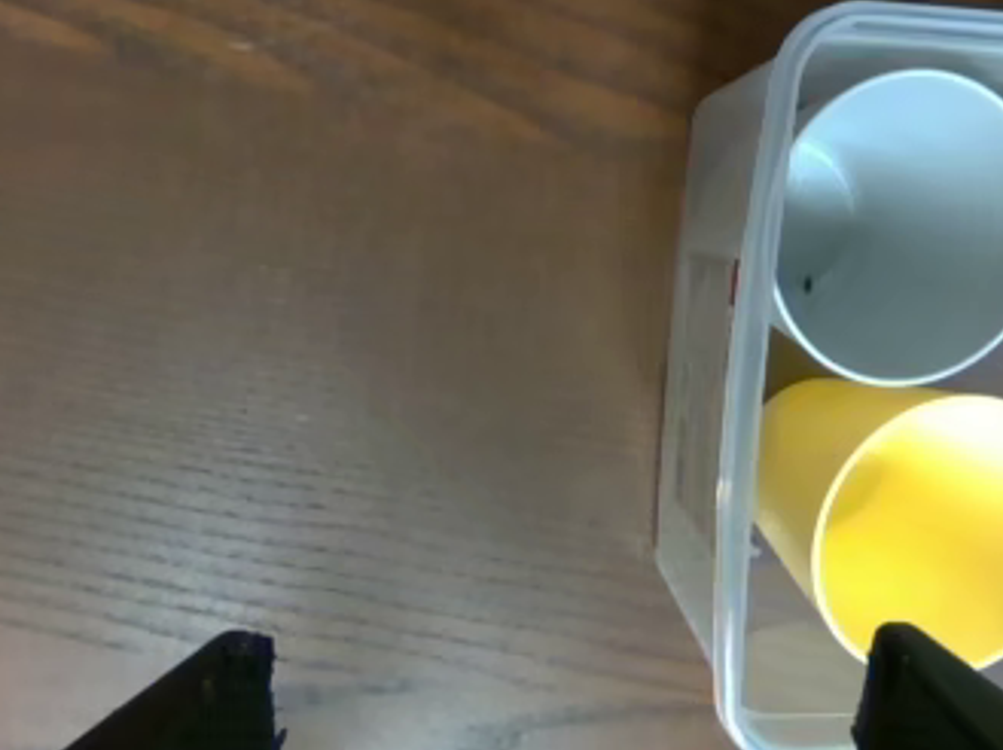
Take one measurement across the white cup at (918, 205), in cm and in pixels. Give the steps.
Physical size ≈ 7.8 cm
Endpoints: (898, 387), (933, 71)
Size in pixels = √((933 − 898)² + (387 − 71)²) = 318 px
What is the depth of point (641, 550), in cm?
33.7
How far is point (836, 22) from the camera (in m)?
0.22
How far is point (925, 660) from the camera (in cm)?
8.3
